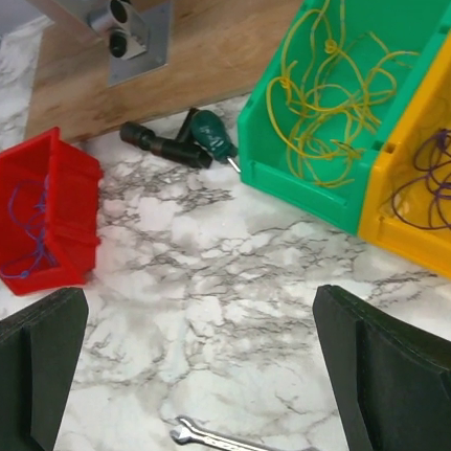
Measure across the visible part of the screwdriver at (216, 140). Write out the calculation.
Actual size: about 2.6 cm
Edge pixels: (207, 150), (225, 131)
Apparent size = sqrt((225 - 207)^2 + (150 - 131)^2) = 26 px
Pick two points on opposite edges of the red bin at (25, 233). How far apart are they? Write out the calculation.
Actual size: about 18.5 cm
Edge pixels: (40, 289), (45, 132)
Apparent size = sqrt((45 - 40)^2 + (289 - 132)^2) = 157 px
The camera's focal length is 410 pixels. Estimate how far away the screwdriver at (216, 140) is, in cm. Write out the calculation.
Depth = focal length * actual size / apparent size = 410 * 2.6 / 26 = 41.0 cm
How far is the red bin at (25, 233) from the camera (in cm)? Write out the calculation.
Depth = focal length * actual size / apparent size = 410 * 18.5 / 157 = 48.3 cm
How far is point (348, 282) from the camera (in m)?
0.34
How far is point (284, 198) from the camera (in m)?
0.35
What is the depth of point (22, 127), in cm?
65.5
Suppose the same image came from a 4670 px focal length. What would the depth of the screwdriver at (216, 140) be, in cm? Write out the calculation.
Depth = focal length * actual size / apparent size = 4670 * 2.6 / 26 = 467.0 cm
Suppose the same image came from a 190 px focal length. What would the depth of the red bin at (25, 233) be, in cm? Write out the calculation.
Depth = focal length * actual size / apparent size = 190 * 18.5 / 157 = 22.4 cm
